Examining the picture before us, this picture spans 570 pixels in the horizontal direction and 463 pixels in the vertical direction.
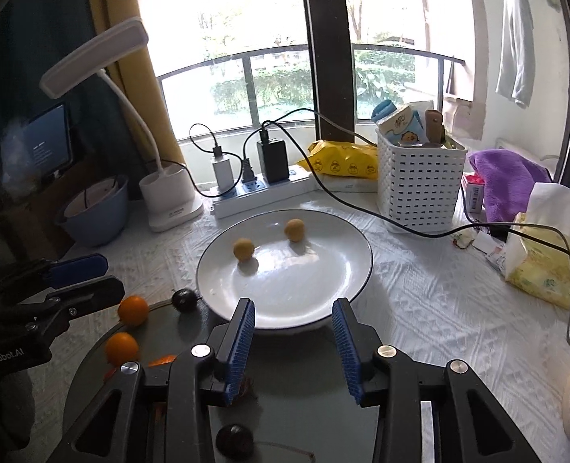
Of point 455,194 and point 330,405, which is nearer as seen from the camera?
point 330,405

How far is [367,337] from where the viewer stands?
0.281 ft

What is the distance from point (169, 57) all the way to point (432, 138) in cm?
196.4

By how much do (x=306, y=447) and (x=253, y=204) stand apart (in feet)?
1.09

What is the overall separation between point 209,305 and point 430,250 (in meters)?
0.25

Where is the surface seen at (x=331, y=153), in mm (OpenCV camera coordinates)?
(72, -124, 370)

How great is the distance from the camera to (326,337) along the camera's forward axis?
0.19 m

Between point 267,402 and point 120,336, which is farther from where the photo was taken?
point 120,336

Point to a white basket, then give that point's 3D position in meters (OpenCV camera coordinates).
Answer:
[418,181], at (0.150, -0.057, 0.245)

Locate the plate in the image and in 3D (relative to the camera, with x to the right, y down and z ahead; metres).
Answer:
(336,266), at (0.054, 0.036, 0.254)

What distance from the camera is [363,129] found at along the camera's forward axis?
5.837 feet

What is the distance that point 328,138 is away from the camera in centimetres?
43.4

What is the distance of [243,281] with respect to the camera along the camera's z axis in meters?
0.25

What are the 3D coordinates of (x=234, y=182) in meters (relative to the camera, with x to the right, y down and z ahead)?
(-0.080, -0.078, 0.384)

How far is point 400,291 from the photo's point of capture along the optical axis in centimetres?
22.1

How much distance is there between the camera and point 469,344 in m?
0.15

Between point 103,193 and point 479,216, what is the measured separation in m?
0.66

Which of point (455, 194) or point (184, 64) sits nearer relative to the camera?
point (455, 194)

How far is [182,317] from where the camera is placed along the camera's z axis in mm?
228

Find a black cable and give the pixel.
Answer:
[377,215]
